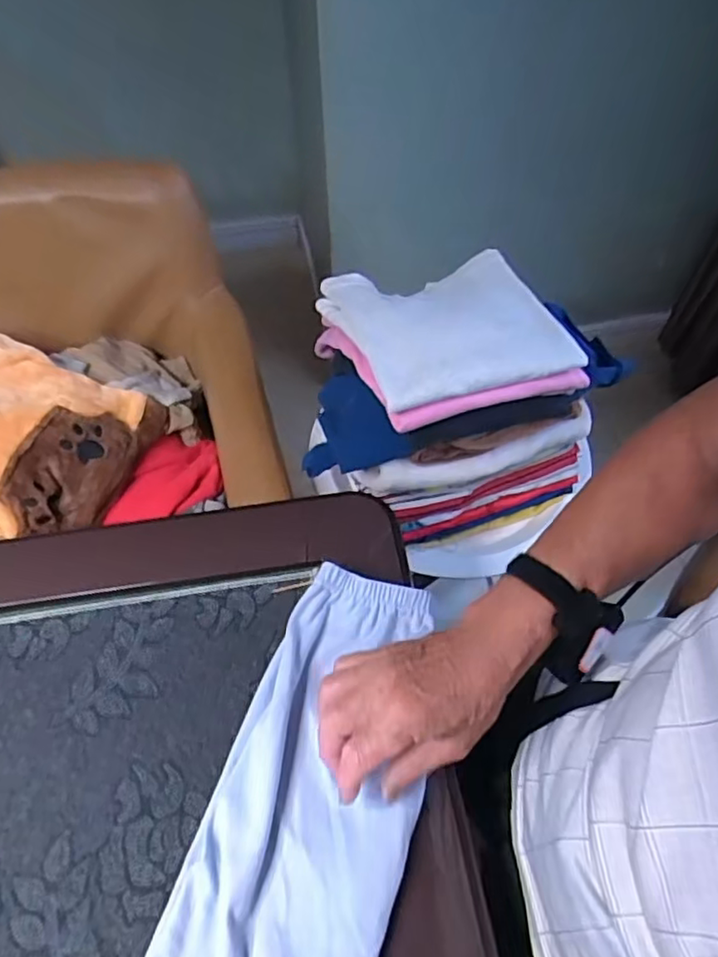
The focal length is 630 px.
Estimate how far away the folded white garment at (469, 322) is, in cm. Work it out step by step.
Edge pixels: (321, 286), (587, 364)
True size: about 31.8 cm
Apparent size = sqrt((587 - 321)^2 + (364 - 286)^2) = 277 px
Distance from the camera = focal length * true size / apparent size = 630 * 31.8 / 277 = 72.3 cm
